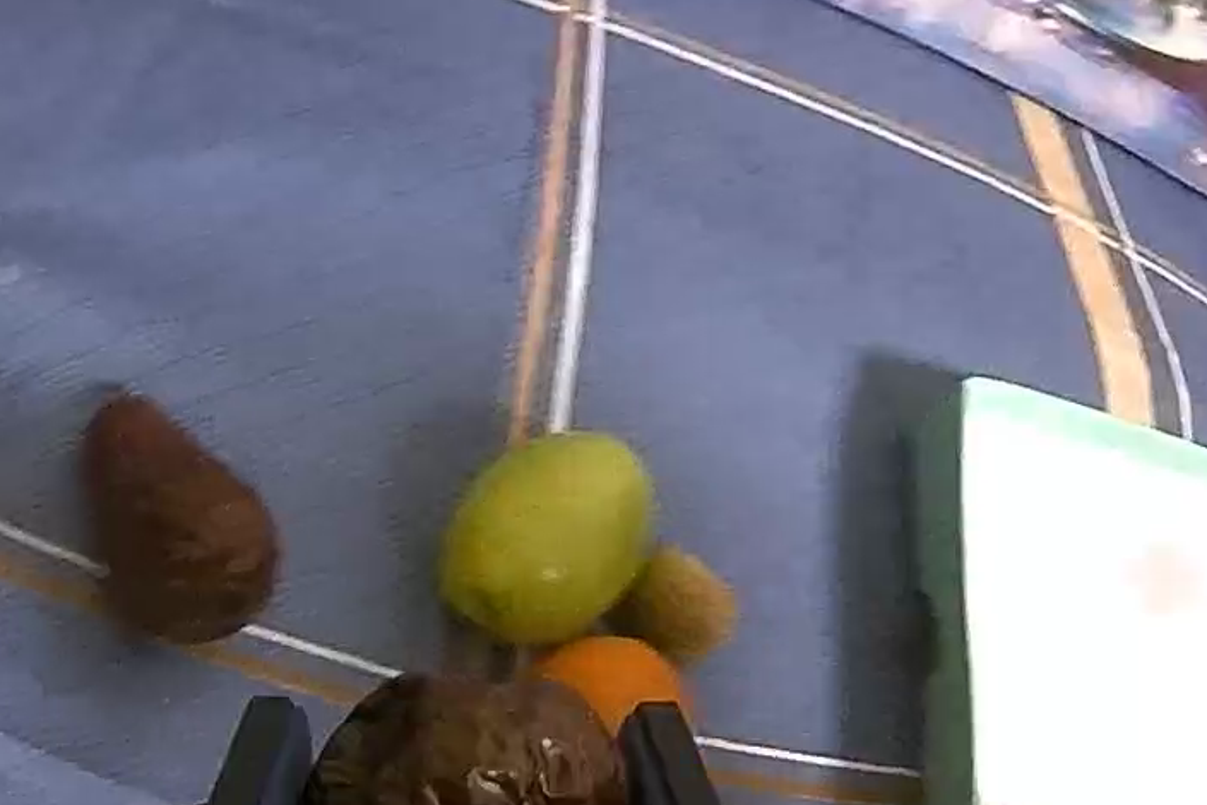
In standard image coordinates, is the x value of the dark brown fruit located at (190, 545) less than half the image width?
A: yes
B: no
A

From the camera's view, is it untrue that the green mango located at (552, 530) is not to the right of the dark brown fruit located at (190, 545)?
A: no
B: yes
B

